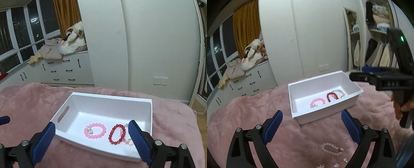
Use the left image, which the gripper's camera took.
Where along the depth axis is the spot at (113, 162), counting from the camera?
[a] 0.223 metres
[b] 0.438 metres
[a] 0.223 metres
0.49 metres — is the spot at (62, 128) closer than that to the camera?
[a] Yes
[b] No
[a] Yes
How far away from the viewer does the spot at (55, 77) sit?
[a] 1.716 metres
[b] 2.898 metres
[a] 1.716 metres
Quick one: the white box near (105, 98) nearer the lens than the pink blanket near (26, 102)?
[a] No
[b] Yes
[b] Yes
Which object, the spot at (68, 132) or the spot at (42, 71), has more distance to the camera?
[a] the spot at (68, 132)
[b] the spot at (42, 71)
[b] the spot at (42, 71)
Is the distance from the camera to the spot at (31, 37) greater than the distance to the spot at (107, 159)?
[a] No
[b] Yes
[b] Yes
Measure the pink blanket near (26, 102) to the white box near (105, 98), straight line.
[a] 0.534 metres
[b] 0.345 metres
[a] 0.534 metres
